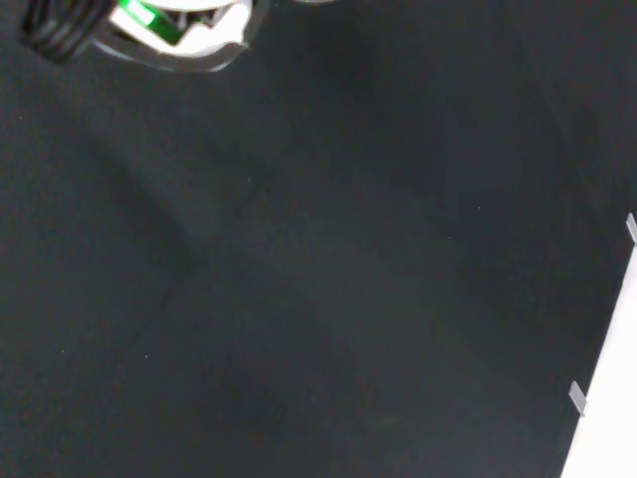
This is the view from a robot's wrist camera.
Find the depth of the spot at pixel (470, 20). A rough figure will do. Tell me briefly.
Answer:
Seen from the camera, the spot at pixel (470, 20) lies at a depth of 56 cm.
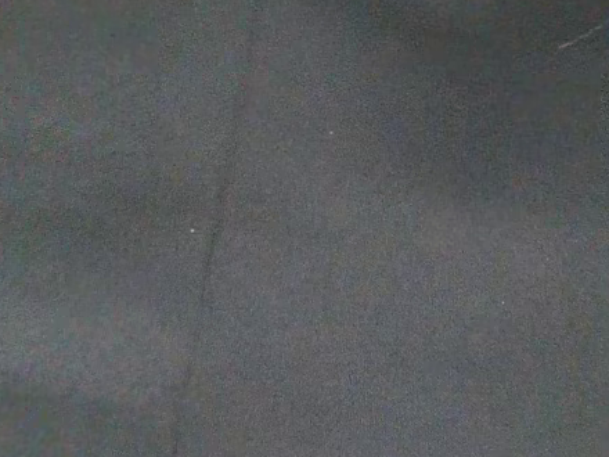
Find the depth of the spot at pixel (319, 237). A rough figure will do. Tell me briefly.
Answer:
Seen from the camera, the spot at pixel (319, 237) lies at a depth of 27 cm.
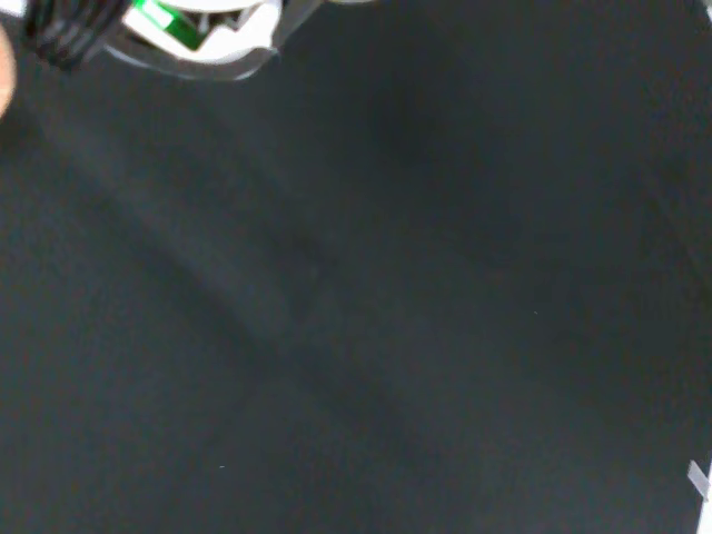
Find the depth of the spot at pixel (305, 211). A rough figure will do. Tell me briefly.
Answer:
Seen from the camera, the spot at pixel (305, 211) lies at a depth of 41 cm.
